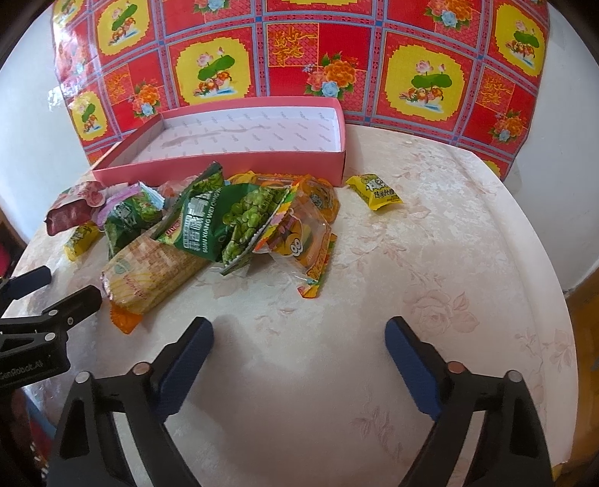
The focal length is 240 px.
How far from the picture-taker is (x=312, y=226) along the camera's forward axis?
0.430 ft

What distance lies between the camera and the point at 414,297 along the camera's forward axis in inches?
5.04

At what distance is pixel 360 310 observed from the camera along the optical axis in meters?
0.125

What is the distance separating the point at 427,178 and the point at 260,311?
20.0 cm

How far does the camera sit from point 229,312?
0.125 meters

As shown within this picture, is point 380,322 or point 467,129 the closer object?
point 380,322

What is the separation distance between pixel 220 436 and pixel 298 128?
306 millimetres

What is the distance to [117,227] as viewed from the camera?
13.4 cm

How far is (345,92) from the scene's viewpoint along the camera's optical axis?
10.63 inches

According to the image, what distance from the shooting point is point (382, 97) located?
26.6 centimetres

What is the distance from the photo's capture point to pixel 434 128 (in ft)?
0.924

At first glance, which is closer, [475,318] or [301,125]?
[475,318]

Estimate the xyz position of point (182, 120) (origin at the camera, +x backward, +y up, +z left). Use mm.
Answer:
(-306, 199, 186)

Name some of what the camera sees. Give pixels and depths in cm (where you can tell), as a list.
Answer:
- clear gummy bag (304,234)
- cream floral cloth (434,265): 14.2 cm
- orange-ended cracker pack (154,273): 11.7 cm
- shallow pink box (226,163)

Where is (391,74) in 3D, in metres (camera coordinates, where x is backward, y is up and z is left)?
(-0.236, 0.224, -0.120)

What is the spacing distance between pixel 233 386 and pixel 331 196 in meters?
0.142

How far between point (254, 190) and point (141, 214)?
0.081 meters

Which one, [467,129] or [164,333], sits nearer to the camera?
[164,333]
